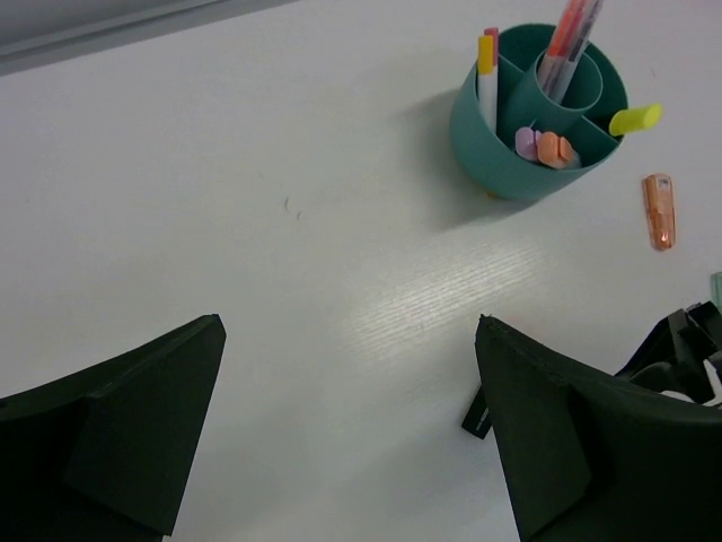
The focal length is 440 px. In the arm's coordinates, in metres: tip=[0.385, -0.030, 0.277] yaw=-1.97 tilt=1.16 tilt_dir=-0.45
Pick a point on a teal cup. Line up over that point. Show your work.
Teal cup: pixel (485, 153)
Where the gripper would land: (327, 373)
Error right in the image: about 0.139 m
Error up in the image: about 0.190 m
Image right, in the arm's axes = (cos(yaw), sin(yaw)) = (cos(-1.97), sin(-1.97)) = (-0.389, -0.921)
Image up, in the arm's axes = (-sin(yaw), cos(yaw)) = (0.921, -0.389)
Move = error right * image right + error up * image up = 0.139 * (-0.389, -0.921) + 0.190 * (0.921, -0.389) = (0.121, -0.202) m
Target = tip + move = (0.385, -0.030) + (0.121, -0.202) = (0.506, -0.232) m
Distance to move = sqrt(0.121^2 + (-0.202)^2) = 0.235 m
Lined up before the move (within 0.02 m)? 0.235 >= 0.02, so no
